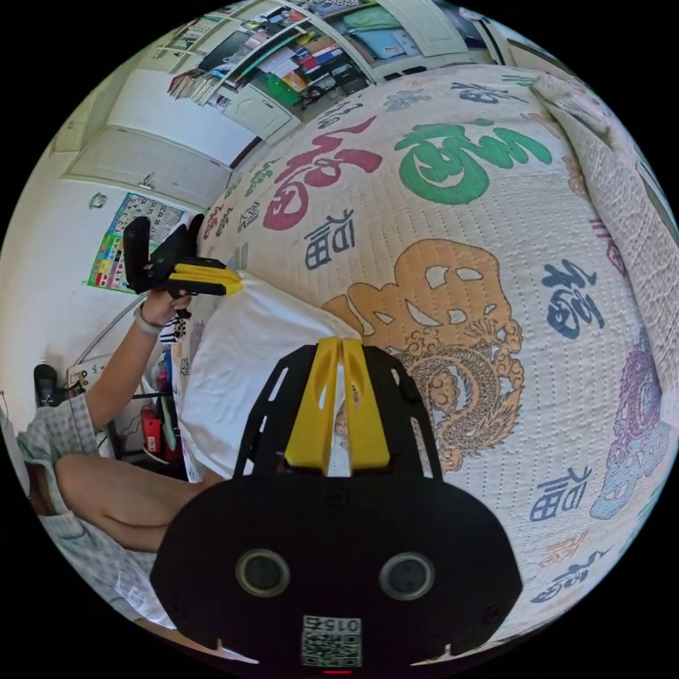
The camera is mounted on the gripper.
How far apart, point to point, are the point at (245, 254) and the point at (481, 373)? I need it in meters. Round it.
0.40 meters
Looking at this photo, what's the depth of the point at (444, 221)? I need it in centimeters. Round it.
15 centimeters
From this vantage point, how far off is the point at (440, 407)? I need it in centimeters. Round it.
15 centimeters
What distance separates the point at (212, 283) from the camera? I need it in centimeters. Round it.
26 centimeters
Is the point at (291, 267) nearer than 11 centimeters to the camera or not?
no
